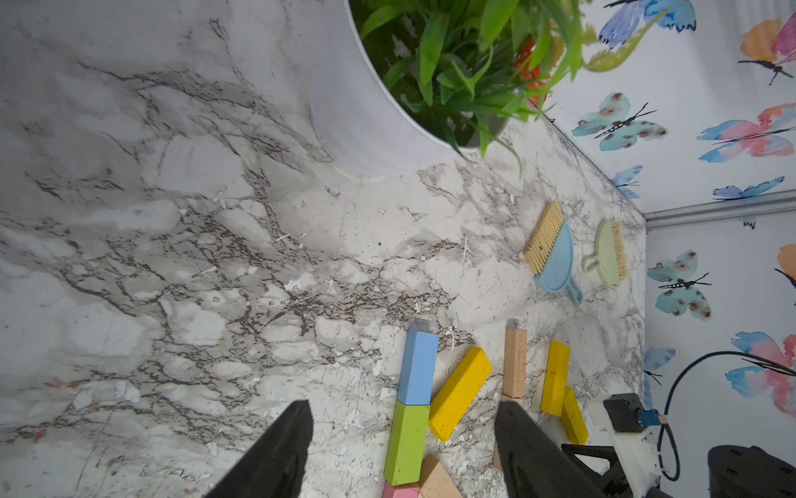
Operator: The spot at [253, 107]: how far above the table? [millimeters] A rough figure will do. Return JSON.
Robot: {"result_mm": 0}
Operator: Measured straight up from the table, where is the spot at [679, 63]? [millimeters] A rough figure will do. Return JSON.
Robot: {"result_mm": 143}
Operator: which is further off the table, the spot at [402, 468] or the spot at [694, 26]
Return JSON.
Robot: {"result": "spot at [694, 26]"}
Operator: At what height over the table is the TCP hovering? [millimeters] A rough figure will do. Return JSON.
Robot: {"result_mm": 144}
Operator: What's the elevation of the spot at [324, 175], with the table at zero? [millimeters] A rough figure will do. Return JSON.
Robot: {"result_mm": 0}
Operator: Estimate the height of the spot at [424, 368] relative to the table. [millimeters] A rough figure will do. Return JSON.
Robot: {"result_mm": 16}
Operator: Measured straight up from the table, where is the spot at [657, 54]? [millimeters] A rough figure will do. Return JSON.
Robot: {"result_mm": 129}
